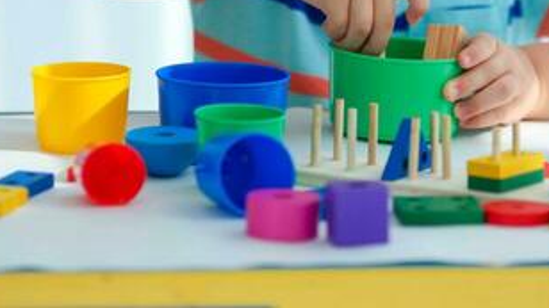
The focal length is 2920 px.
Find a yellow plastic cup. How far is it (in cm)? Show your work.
Location: (79, 104)
Endpoints: (38, 121), (129, 82)
Apparent size = √((129 − 38)² + (121 − 82)²) = 99 px
True size ≈ 5.8 cm
Depth = focal length × true size / apparent size = 2920 × 5.8 / 99 = 171.1 cm
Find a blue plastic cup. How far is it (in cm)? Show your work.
Location: (218, 88)
Endpoints: (161, 95), (287, 81)
Apparent size = √((287 − 161)² + (95 − 81)²) = 127 px
True size ≈ 7.5 cm
Depth = focal length × true size / apparent size = 2920 × 7.5 / 127 = 172.4 cm
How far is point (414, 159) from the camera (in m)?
1.61
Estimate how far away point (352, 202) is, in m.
1.45
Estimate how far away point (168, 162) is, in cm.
161.5
